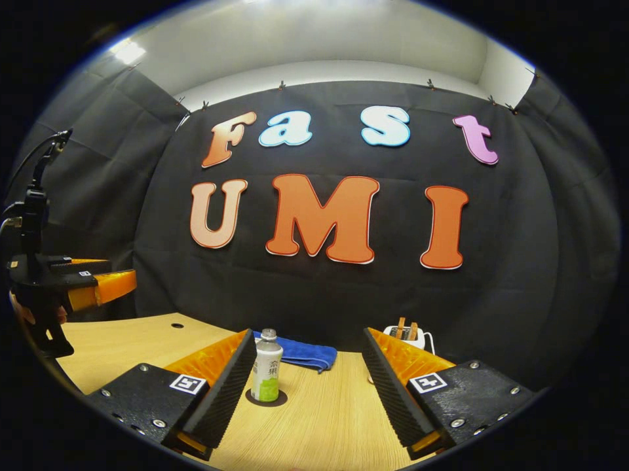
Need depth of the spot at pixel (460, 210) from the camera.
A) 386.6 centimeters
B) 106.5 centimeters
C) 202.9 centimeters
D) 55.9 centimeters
D
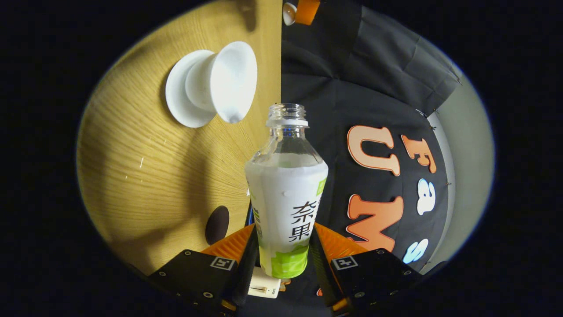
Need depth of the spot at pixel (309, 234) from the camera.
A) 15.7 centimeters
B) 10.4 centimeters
B
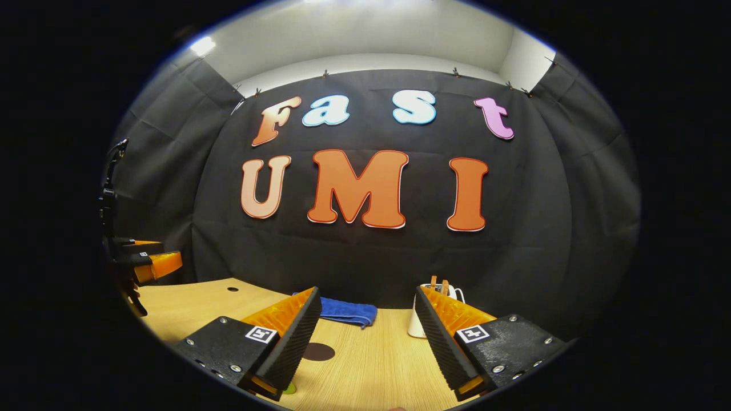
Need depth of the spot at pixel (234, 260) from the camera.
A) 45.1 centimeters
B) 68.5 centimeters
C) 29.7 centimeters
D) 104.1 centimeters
B
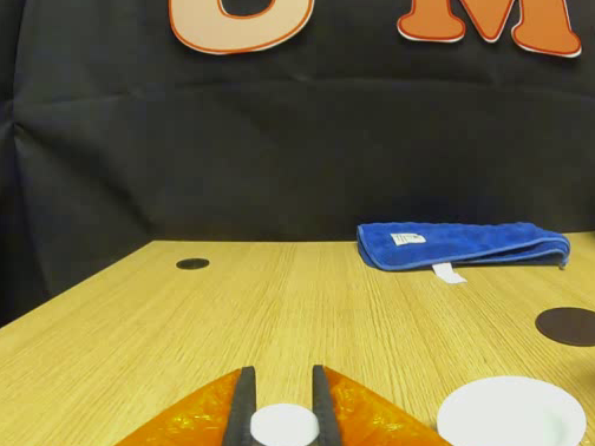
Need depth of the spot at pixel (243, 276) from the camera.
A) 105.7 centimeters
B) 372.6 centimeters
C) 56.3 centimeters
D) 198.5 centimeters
C
